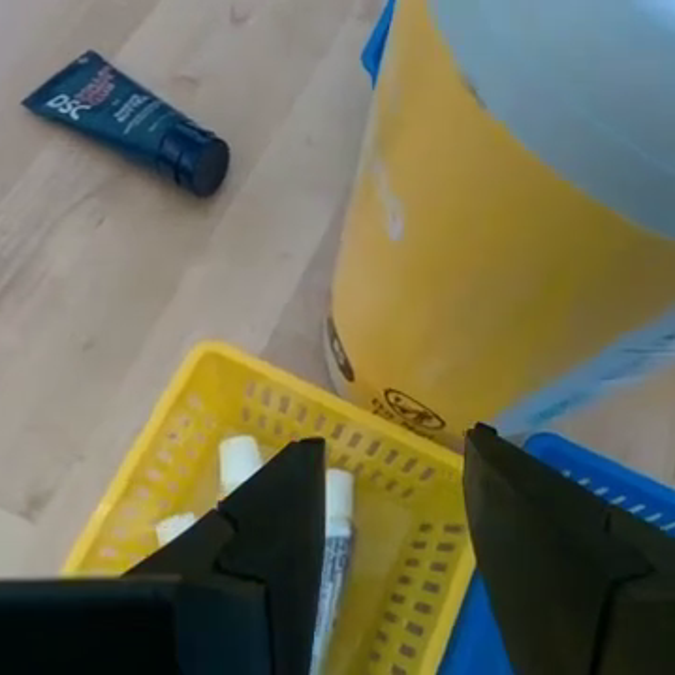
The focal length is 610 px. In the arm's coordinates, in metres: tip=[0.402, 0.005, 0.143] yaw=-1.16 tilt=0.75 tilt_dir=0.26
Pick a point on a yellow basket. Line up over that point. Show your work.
Yellow basket: at (170, 508)
Going straight down, the gripper lands at: (309, 531)
Offset right in the image ≈ -0.054 m
Offset up in the image ≈ 0.006 m
Image right, in the arm's axes = (cos(yaw), sin(yaw)) = (cos(-1.16), sin(-1.16)) = (0.399, -0.917)
Image up, in the arm's axes = (-sin(yaw), cos(yaw)) = (0.917, 0.399)
Move = offset right × image right + offset up × image up = -0.054 × (0.399, -0.917) + 0.006 × (0.917, 0.399) = (-0.016, 0.052) m
Target = tip + move = (0.402, 0.005) + (-0.016, 0.052) = (0.386, 0.057) m
Length of the move = √((-0.016)² + 0.052²) = 0.054 m
Lined up to begin with (within 0.02 m)? 0.054 ≥ 0.02, so no
